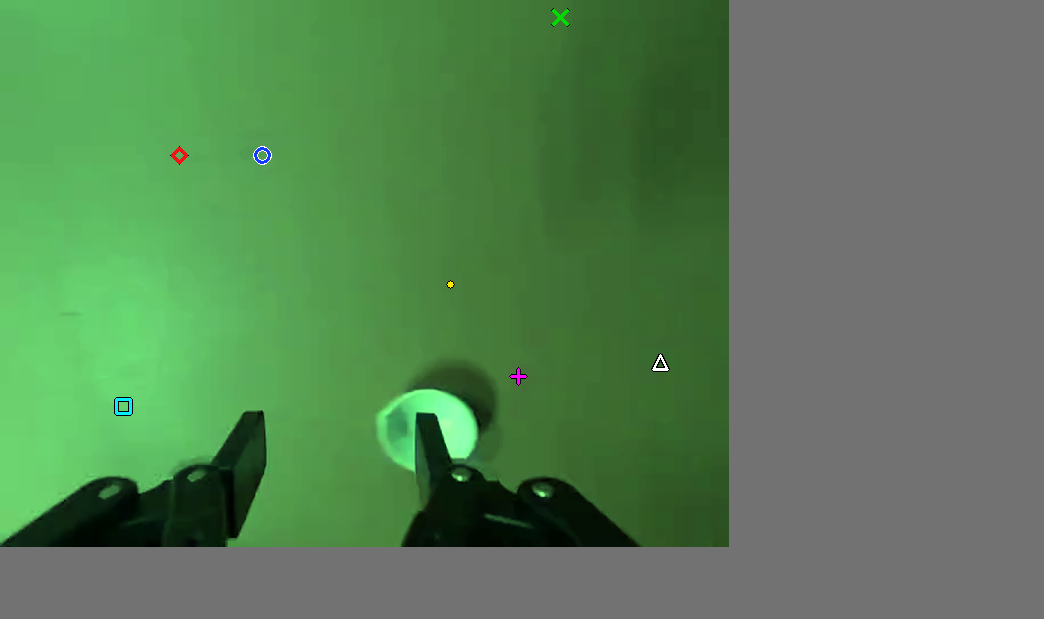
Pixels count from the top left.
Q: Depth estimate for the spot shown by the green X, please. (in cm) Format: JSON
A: {"result_cm": 26.2}
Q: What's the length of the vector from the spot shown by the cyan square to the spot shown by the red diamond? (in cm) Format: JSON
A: {"result_cm": 21.1}
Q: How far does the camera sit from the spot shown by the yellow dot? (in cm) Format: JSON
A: {"result_cm": 30.8}
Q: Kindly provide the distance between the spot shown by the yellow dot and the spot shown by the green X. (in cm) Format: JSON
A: {"result_cm": 17.7}
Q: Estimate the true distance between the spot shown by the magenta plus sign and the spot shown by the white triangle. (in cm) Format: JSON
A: {"result_cm": 9.7}
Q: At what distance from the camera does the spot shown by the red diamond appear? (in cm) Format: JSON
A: {"result_cm": 30.6}
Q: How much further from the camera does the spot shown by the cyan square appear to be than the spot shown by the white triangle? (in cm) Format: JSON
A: {"result_cm": 5.5}
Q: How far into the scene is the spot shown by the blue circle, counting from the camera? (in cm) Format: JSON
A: {"result_cm": 30.0}
